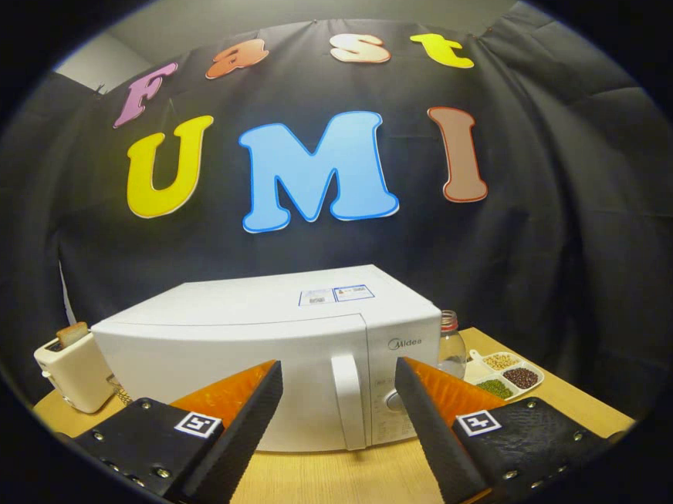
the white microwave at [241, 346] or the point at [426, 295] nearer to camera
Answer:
white microwave at [241, 346]
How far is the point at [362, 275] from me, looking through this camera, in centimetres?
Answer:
39.0
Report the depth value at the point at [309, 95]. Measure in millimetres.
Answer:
522
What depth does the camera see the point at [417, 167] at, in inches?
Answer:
20.6
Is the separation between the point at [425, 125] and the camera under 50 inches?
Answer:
yes
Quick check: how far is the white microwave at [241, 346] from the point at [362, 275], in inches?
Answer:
9.4
